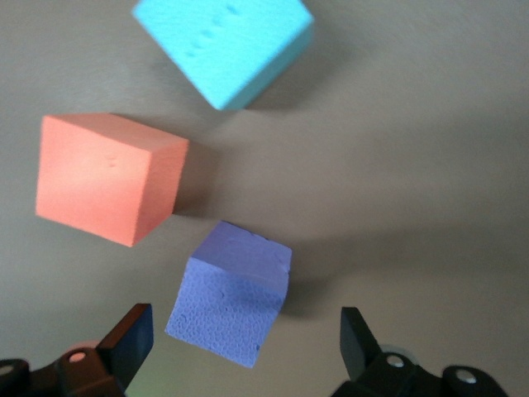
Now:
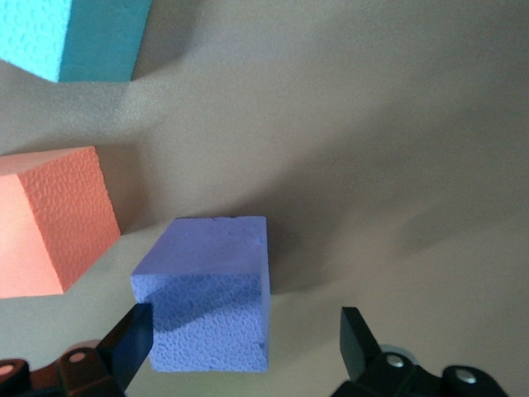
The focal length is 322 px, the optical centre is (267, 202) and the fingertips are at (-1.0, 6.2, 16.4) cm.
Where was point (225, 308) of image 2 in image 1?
[247, 309]
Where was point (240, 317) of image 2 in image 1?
[254, 320]
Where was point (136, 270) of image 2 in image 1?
[195, 253]
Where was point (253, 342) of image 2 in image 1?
[253, 343]
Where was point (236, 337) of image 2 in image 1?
[243, 333]
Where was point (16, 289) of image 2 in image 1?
[97, 227]
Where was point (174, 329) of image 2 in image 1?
[200, 308]
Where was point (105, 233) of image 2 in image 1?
[165, 209]
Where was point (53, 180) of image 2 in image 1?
[161, 161]
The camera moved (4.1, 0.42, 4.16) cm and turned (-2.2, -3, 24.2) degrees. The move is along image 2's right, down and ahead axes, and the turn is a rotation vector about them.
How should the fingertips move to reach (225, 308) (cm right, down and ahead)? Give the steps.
Same point in image 1: (247, 309)
Lens distortion: small
With the camera's turn undone = (247, 309) rotated by (2.2, 3, -24.2) degrees = (306, 291)
Disparity in x = 306 - 225 = 81 px
Pixels from centre = 306 - 267 = 39 px
Depth = (focal length * move right - pixels from centre * move ahead) / disparity = (322 * 4.1 - 39 * 4.16) / 81 = (1320.2 - 162.24) / 81 = 1157.96 / 81 = 14.3 cm
Right of the camera = (x - centre x) * depth / focal length = (225 - 267) * 14.3 / 322 = -1.9 cm
Down from the camera = (y - centre y) * depth / focal length = (308 - 202) * 14.3 / 322 = 4.7 cm
Offset = (right, down, depth) - fingertips = (-1.9, 4.7, 14.3) - (-1.0, 6.2, 16.4) = (-0.9, -1.5, -2.1) cm
If I closed now, would that point be between the fingertips? maybe
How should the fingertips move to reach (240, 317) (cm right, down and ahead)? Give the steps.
Same point in image 1: (254, 320)
Lens distortion: small
With the camera's turn undone = (254, 320) rotated by (2.2, 3, -24.2) degrees = (317, 298)
Disparity in x = 317 - 240 = 77 px
Pixels from centre = 317 - 267 = 50 px
Depth = (focal length * move right - pixels from centre * move ahead) / disparity = (322 * 4.1 - 50 * 4.16) / 77 = (1320.2 - 208) / 77 = 1112.2 / 77 = 14.4 cm
Right of the camera = (x - centre x) * depth / focal length = (240 - 267) * 14.4 / 322 = -1.2 cm
Down from the camera = (y - centre y) * depth / focal length = (317 - 202) * 14.4 / 322 = 5.1 cm
Offset = (right, down, depth) - fingertips = (-1.2, 5.1, 14.4) - (-1.0, 6.2, 16.4) = (-0.2, -1.1, -2.0) cm
If I closed now, would that point be between the fingertips? maybe
